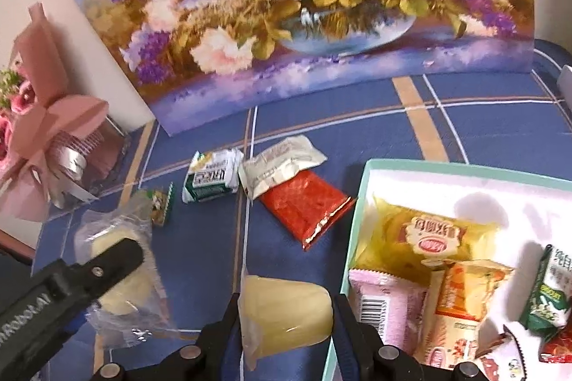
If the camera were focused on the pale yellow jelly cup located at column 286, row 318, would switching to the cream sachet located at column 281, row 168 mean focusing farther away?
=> yes
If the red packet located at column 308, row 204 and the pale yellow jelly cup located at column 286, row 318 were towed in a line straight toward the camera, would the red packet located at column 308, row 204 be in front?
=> no
